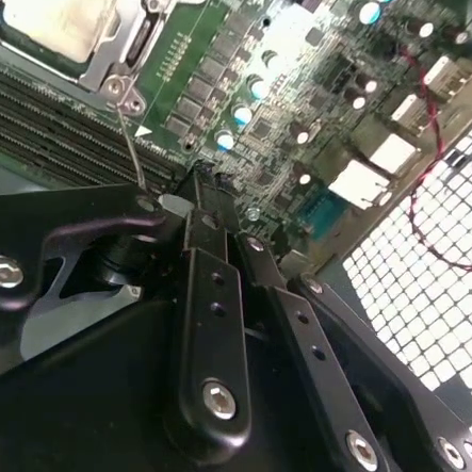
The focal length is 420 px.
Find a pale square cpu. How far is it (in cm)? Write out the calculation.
Position in the image: (57, 4)
Endpoints: (3, 12), (104, 12)
Apparent size = 104 − 3 = 101 px
Real size ≈ 4.2 cm
Depth = focal length × real size ÷ apparent size = 420 × 4.2 ÷ 101 = 17.5 cm
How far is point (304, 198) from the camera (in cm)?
22.3
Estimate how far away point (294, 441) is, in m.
0.069
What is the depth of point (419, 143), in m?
0.182
